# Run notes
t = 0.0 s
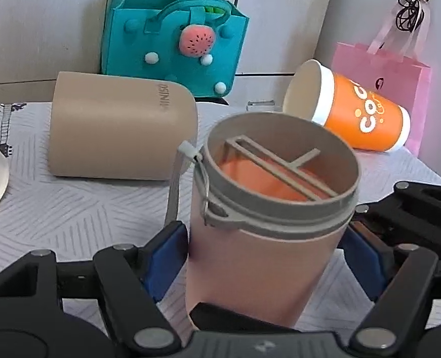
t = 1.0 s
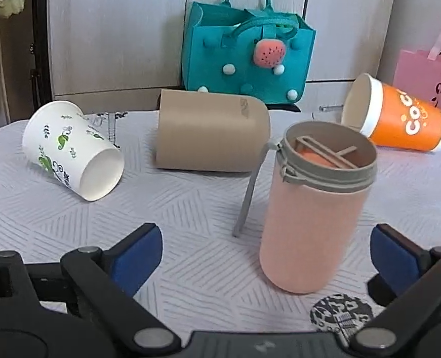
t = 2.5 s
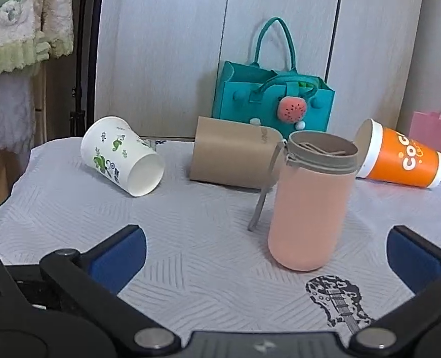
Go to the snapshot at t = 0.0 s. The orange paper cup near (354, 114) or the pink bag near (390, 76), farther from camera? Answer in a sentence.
Of the two, the orange paper cup near (354, 114) and the pink bag near (390, 76), the farther is the pink bag.
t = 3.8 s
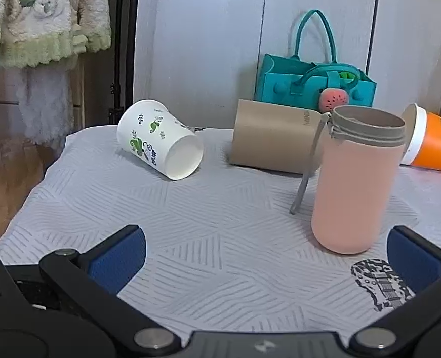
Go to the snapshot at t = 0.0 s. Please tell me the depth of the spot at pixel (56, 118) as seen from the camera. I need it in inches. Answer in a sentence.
The camera is separated from the spot at pixel (56, 118) by 8.8 inches.
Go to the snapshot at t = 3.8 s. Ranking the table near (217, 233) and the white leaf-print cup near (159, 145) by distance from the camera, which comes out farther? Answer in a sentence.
Seen from the camera, of the table near (217, 233) and the white leaf-print cup near (159, 145) the further one is the white leaf-print cup.
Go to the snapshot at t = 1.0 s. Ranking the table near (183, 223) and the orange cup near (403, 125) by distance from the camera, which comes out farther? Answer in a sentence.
In terms of distance to the camera, between the table near (183, 223) and the orange cup near (403, 125) the larger belongs to the orange cup.
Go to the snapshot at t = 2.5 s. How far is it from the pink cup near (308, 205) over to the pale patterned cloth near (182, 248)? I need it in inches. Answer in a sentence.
The Euclidean distance from the pink cup near (308, 205) to the pale patterned cloth near (182, 248) measures 4.6 inches.
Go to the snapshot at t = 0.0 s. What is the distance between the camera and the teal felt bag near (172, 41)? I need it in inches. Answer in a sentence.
The estimated depth of the teal felt bag near (172, 41) from the camera is 27.8 inches.
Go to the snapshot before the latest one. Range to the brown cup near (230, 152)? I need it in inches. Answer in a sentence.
From where the picture was taken, the brown cup near (230, 152) is about 16.3 inches away.
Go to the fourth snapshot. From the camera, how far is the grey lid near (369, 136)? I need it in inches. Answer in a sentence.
From the lens, the grey lid near (369, 136) is about 9.6 inches away.
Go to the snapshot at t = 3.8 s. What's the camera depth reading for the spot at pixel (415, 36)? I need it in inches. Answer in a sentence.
Seen from the camera, the spot at pixel (415, 36) lies at a depth of 40.4 inches.
